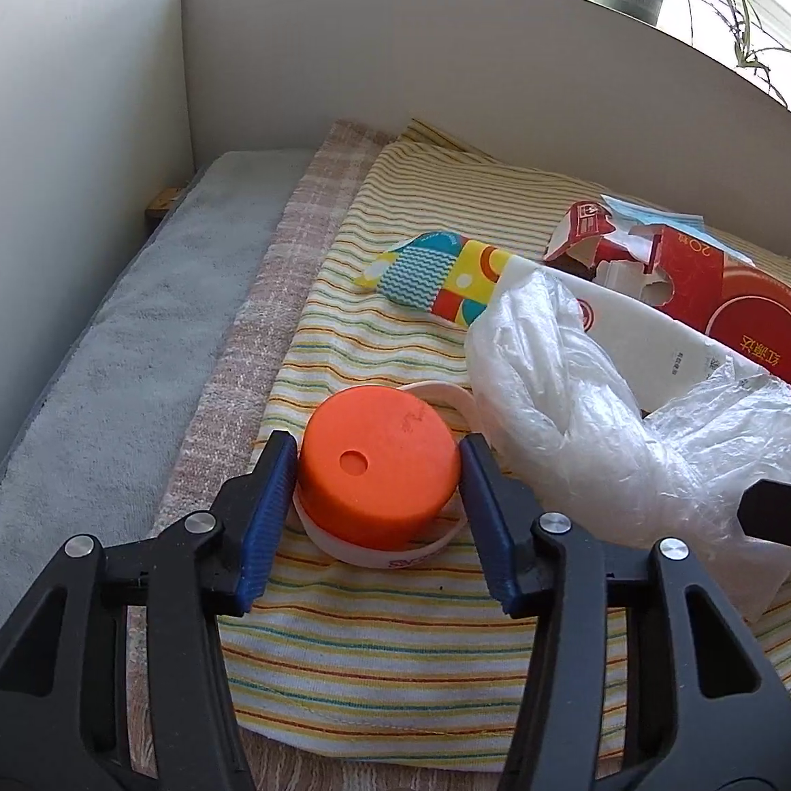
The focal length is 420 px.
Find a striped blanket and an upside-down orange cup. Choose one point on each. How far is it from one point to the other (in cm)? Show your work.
Striped blanket: pixel (406, 642), depth: about 9.4 cm
Upside-down orange cup: pixel (377, 465), depth: about 10.6 cm
Difference in the image plane: about 5.2 cm
Depth difference = 10.6 - 9.4 = 1.2 cm
Distance = sqrt(difference in the image plane^2 + depth difference^2) = sqrt(5.2^2 + 1.2^2) = 5.3 cm
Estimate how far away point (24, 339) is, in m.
0.192
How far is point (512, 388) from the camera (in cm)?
12.2
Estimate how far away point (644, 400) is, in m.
0.137
